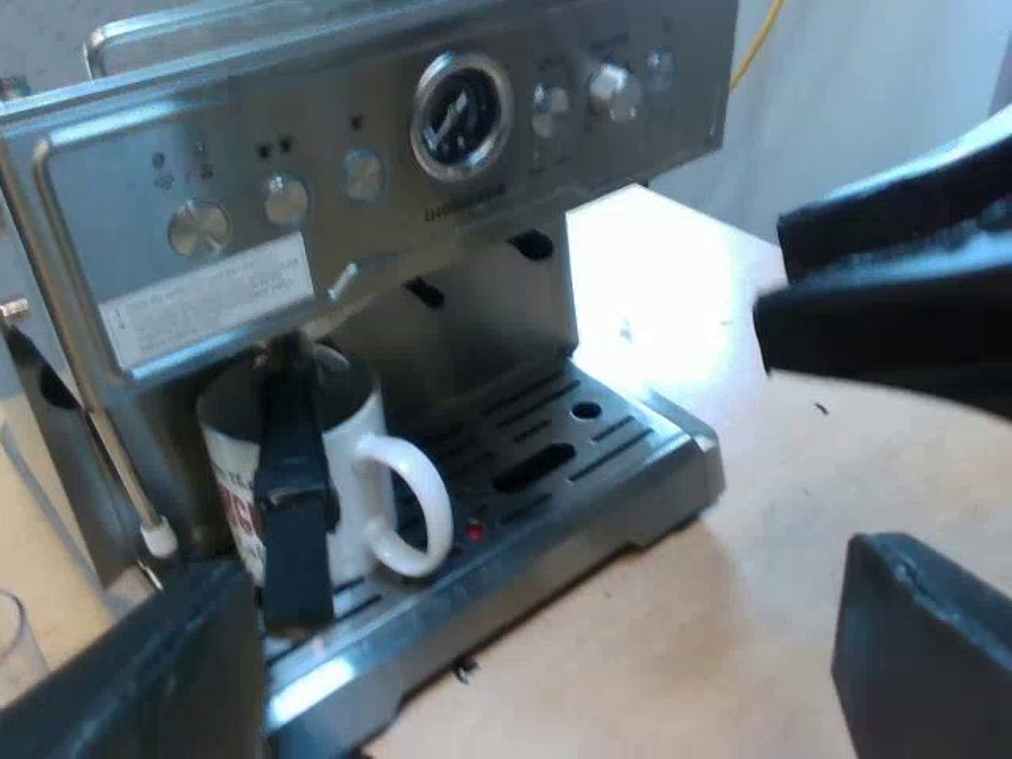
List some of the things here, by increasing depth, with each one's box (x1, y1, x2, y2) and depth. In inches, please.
1. black portafilter: [253, 334, 338, 634]; 12.4 in
2. silver espresso machine: [0, 0, 737, 756]; 13.4 in
3. clear glass: [0, 590, 47, 708]; 15.0 in
4. white mug: [198, 345, 452, 587]; 16.6 in

